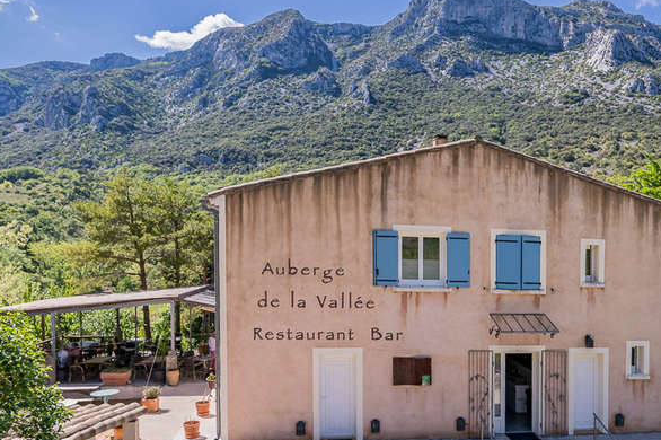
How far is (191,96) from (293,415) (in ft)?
230

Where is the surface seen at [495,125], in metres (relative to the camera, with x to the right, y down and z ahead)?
(18.12, -10.10, 55.31)

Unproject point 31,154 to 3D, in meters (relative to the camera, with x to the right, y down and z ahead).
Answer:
(-32.18, -6.79, 65.03)

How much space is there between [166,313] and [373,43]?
67822mm

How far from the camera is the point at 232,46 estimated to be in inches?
3302

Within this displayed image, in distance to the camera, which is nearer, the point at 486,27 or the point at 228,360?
the point at 228,360

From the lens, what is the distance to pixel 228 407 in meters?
10.9

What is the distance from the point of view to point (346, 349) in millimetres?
11013

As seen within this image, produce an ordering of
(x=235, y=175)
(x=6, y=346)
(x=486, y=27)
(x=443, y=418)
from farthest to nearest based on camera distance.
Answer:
(x=486, y=27), (x=235, y=175), (x=443, y=418), (x=6, y=346)

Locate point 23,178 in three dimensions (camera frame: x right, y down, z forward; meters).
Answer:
(-29.22, -3.58, 57.34)

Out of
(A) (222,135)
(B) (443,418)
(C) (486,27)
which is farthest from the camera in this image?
(C) (486,27)

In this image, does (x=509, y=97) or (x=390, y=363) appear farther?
(x=509, y=97)

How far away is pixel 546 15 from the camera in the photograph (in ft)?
256

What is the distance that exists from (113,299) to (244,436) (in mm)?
8775

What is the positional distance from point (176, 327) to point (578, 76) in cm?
6067

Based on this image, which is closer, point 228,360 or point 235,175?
point 228,360

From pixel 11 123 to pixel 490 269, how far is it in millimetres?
79862

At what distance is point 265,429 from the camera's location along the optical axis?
10930 mm

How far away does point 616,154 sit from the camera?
47097 millimetres

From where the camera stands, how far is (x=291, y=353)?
11029 millimetres

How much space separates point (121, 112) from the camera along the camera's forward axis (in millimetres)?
69165

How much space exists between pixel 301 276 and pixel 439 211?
3328 millimetres

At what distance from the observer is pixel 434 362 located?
10972 millimetres
